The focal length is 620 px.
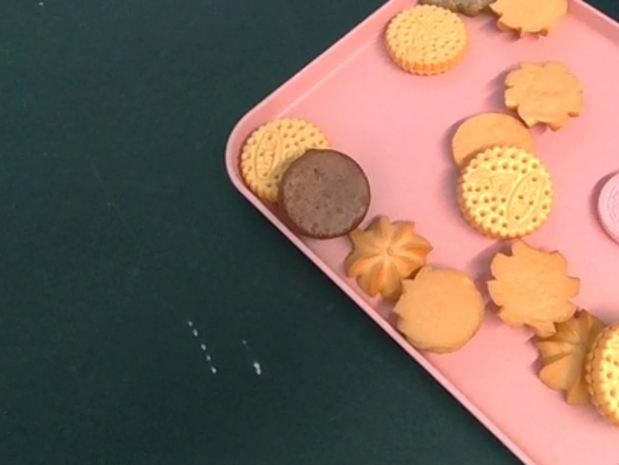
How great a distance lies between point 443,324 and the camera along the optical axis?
27.4 cm

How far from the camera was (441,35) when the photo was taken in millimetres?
345

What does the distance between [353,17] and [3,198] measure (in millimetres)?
221

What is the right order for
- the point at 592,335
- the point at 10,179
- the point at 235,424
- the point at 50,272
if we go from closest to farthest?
the point at 592,335 < the point at 235,424 < the point at 50,272 < the point at 10,179

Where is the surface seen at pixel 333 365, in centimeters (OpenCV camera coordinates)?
(1.3, 6.1, 29.5)

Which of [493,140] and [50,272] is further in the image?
[50,272]

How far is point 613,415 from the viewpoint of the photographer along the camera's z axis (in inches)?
9.51

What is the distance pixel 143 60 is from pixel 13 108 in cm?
7.8

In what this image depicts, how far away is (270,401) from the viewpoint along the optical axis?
0.294 m

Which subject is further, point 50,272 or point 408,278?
point 50,272

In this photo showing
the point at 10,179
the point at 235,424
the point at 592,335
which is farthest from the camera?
the point at 10,179

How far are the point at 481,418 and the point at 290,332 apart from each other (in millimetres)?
97

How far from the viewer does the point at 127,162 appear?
14.25 inches

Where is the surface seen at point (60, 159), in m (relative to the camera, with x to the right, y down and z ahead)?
(-0.135, -0.041, 0.371)

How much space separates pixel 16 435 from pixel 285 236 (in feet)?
0.488

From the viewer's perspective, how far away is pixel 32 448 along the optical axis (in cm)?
30.7

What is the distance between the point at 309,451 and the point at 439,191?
5.47 inches

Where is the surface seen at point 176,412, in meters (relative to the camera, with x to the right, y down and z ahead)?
(-0.058, 0.081, 0.301)

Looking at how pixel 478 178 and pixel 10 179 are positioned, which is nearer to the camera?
pixel 478 178

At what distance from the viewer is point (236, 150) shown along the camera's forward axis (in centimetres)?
33.9

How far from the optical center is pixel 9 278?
0.345 metres

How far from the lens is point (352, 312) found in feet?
0.993

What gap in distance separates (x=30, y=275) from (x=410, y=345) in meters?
0.197
